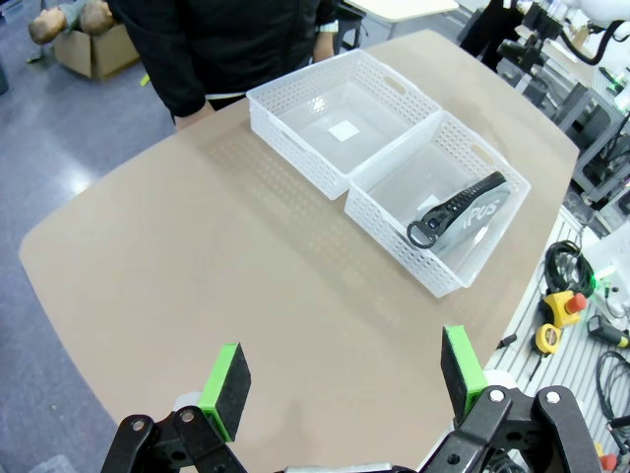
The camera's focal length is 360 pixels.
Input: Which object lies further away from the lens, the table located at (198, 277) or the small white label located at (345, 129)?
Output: small white label
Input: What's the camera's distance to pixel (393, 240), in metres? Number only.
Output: 0.489
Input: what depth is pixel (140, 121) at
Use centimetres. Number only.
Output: 171.8
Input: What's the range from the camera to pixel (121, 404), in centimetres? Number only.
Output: 34.2
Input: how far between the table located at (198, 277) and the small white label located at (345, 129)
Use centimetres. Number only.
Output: 36.8
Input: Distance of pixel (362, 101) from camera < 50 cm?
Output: No.
